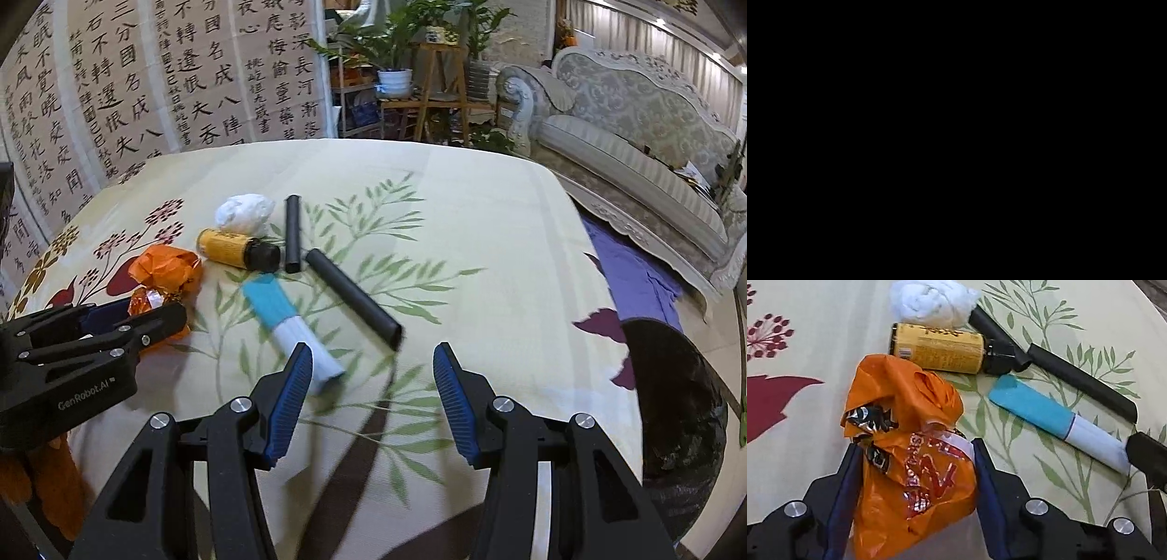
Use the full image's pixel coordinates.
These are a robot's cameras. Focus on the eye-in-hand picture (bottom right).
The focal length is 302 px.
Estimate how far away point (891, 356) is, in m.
0.11
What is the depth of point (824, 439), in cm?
13.8
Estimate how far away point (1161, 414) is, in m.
0.17
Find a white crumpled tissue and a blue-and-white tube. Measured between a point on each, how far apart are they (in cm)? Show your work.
White crumpled tissue: pixel (933, 302), depth ≈ 16.3 cm
Blue-and-white tube: pixel (1053, 422), depth ≈ 14.9 cm
Difference in the image plane ≈ 9.2 cm
Depth difference = 16.3 - 14.9 = 1.4 cm
Straight-line distance = sqrt(difference in the image plane^2 + depth difference^2) = sqrt(9.2^2 + 1.4^2) = 9.3 cm
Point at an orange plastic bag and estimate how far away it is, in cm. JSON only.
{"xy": [911, 464], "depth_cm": 9.6}
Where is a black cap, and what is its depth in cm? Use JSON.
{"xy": [1001, 357], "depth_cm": 16.4}
